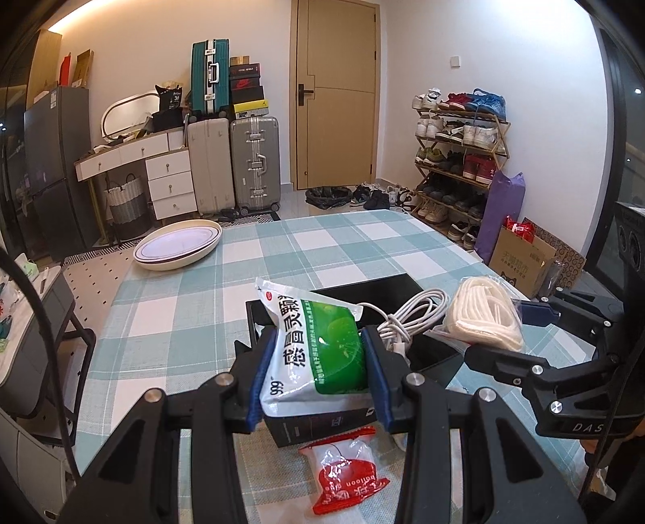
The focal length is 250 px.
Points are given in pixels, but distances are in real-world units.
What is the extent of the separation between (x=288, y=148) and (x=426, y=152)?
4.075ft

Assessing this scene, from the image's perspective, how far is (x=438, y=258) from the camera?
0.450m

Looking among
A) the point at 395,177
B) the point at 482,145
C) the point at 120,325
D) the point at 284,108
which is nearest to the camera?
the point at 120,325

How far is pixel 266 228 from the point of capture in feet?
1.787

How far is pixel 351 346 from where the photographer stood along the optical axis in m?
0.113

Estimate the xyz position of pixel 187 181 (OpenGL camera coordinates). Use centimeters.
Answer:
(-96.7, 62.1, -152.3)

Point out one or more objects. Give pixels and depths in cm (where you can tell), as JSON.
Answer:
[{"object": "black open box", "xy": [386, 288], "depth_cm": 26.7}, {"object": "red balloon packet", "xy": [348, 479], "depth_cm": 13.1}, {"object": "checked table", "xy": [322, 242], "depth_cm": 49.1}, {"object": "white cable", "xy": [411, 312]}, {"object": "cream oval dish", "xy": [177, 250]}]

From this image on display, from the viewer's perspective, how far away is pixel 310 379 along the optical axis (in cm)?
9.6

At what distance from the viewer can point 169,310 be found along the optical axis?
30.8cm

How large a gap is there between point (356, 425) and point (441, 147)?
188.0 centimetres

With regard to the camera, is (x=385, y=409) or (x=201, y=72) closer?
(x=385, y=409)

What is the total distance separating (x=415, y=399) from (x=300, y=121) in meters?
2.387

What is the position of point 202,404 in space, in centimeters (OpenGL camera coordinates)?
(-3.8, -4.4, -6.4)

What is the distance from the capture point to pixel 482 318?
0.424ft

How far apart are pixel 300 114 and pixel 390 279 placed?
2232 millimetres

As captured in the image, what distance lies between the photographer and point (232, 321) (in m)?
0.302

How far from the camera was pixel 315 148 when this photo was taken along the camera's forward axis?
7.227 ft

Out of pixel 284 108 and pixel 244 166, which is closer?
pixel 244 166
